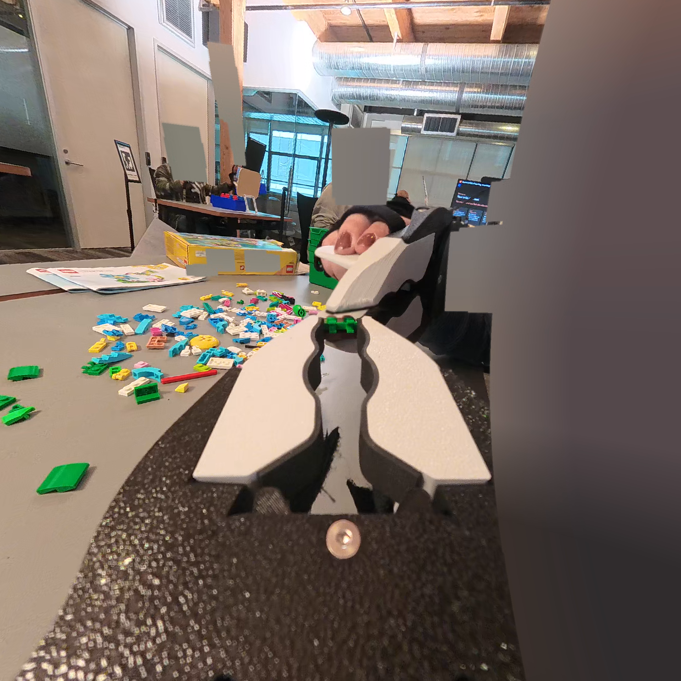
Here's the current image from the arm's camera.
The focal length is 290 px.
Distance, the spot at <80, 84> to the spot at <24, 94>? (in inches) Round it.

22

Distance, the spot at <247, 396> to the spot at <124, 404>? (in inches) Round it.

8

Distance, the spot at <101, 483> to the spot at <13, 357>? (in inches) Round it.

7

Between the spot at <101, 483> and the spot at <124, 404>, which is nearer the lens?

spot at <101, 483>

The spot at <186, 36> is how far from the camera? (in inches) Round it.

147

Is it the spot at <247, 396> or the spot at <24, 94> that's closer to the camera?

spot at <247, 396>

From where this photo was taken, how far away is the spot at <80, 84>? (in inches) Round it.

117

